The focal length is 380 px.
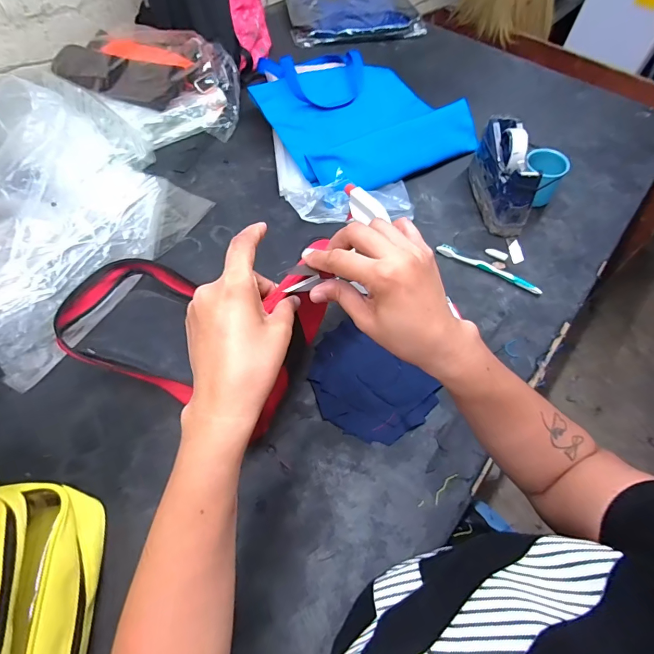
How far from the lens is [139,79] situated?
0.750 metres

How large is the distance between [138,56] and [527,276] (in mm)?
884

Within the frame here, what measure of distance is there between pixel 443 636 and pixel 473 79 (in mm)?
1245

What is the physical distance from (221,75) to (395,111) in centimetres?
38.7

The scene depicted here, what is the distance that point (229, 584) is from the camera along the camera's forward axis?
270 mm

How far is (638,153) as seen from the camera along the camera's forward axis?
77.8 cm

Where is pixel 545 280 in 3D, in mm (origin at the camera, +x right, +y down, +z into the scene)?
(368, -80, 605)

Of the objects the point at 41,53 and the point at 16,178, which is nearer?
the point at 16,178

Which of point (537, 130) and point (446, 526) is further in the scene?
point (537, 130)

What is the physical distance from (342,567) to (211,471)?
0.255 metres

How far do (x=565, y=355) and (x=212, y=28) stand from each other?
4.909 ft

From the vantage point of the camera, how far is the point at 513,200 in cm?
60.2

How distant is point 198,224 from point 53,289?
0.237 metres

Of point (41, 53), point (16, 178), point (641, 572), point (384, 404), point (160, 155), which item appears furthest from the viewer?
point (41, 53)

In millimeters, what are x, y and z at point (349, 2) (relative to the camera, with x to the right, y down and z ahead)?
(70, -986, 1078)

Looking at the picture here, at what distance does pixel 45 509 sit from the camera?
1.298 feet

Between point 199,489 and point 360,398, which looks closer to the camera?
point 199,489

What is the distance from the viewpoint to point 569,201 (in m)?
0.708

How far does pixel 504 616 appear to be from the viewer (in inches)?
8.62

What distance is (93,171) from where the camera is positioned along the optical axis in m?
0.726

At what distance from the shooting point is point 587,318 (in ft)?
5.168

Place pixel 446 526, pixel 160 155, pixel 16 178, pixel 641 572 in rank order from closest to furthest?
pixel 641 572, pixel 446 526, pixel 16 178, pixel 160 155

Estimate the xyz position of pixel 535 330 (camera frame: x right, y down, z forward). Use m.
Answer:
(0.320, 0.003, 0.557)
